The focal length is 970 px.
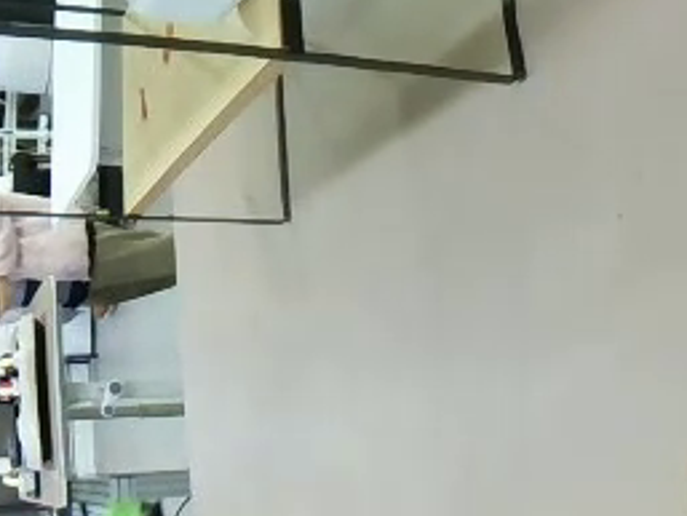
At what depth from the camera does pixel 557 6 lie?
0.547 m

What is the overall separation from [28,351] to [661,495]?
7.084 ft

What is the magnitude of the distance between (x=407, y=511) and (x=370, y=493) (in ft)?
0.219

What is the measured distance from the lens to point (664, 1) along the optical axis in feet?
1.524

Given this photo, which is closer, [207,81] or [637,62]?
[637,62]

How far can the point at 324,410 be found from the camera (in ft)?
2.822

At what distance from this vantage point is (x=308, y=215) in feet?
2.898

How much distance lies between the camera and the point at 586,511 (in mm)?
527

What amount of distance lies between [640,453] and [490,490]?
0.150 m

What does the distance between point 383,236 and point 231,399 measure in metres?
0.419

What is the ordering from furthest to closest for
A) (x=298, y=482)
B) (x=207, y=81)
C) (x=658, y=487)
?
1. (x=298, y=482)
2. (x=207, y=81)
3. (x=658, y=487)

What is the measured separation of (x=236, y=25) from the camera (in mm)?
577

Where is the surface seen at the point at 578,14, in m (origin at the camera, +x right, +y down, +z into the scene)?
(0.134, -0.139, 0.528)

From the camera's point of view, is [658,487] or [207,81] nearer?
[658,487]

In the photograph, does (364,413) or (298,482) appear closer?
(364,413)

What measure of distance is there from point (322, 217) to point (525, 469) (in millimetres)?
347

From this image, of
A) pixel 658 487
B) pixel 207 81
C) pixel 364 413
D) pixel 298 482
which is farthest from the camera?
pixel 298 482

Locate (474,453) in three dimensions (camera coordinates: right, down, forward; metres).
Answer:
(0.087, 0.131, 0.633)

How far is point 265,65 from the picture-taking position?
1.786ft

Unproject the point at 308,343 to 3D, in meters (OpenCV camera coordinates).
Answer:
(-0.033, 0.080, 0.893)

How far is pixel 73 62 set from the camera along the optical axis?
2323 mm

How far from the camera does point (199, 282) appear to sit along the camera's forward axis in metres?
1.207

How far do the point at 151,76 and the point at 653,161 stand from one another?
453 millimetres
